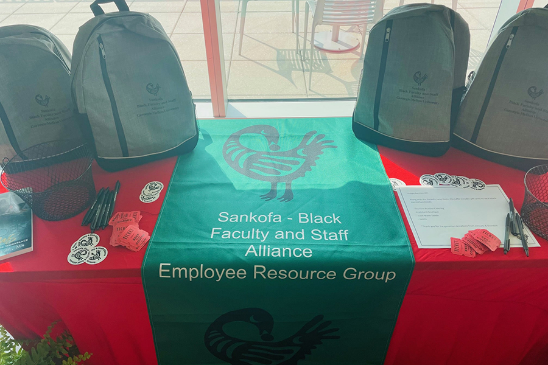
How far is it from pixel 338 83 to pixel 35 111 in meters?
1.63

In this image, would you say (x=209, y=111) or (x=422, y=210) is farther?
(x=209, y=111)

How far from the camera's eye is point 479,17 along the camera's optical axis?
2250 millimetres

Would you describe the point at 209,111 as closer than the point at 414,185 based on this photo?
No

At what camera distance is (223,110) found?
1728mm

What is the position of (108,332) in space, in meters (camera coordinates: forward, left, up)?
(0.91, 0.43, -0.39)

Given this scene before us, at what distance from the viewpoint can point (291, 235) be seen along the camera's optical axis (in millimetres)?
875

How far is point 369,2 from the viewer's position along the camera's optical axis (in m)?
1.87

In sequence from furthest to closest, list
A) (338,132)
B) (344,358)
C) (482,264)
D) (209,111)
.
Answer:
1. (209,111)
2. (338,132)
3. (344,358)
4. (482,264)

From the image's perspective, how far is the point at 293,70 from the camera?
220cm

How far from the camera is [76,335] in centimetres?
91

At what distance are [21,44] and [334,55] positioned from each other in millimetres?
1796

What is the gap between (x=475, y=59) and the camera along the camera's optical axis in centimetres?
218

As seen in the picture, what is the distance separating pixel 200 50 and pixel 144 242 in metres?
1.62

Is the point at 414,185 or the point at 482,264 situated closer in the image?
the point at 482,264

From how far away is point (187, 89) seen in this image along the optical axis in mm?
1084

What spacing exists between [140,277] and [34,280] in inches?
9.6

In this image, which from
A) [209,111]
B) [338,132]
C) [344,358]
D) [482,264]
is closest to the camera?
[482,264]

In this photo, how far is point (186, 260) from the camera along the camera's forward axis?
0.82m

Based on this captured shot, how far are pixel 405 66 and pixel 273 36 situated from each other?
4.97 ft

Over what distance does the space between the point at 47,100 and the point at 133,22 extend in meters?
0.33

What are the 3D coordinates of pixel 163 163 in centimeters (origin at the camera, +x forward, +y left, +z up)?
(112, 35, 6)

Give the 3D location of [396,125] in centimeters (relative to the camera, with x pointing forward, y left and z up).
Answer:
(110, -39, 18)
